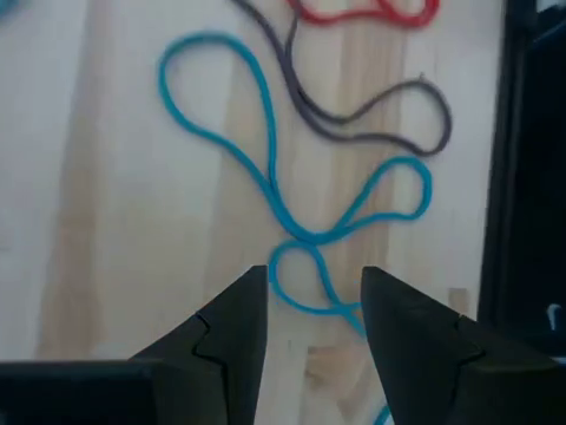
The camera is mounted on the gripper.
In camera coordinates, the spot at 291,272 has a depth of 0.143 m.
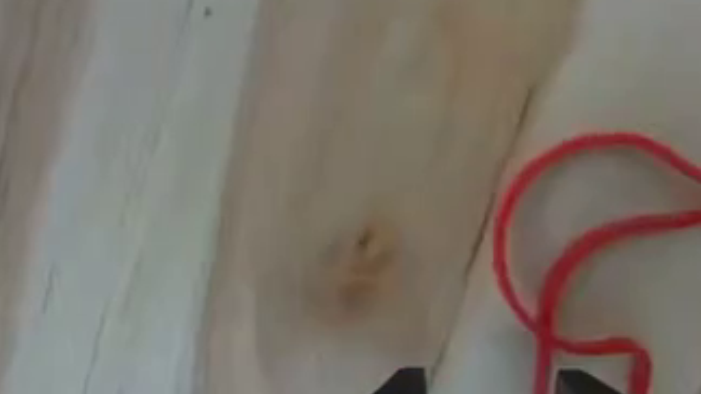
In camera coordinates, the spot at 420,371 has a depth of 0.103 m.
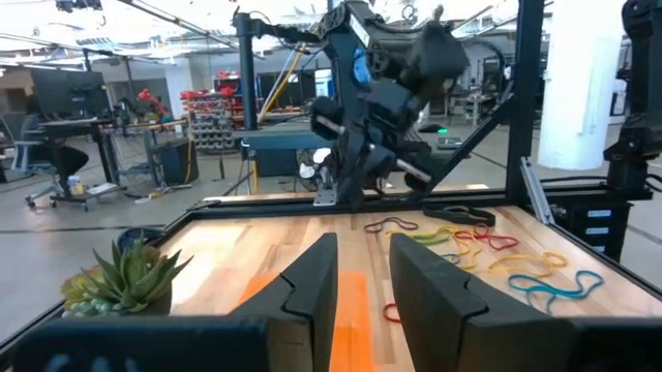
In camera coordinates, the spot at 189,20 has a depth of 4.162 m.
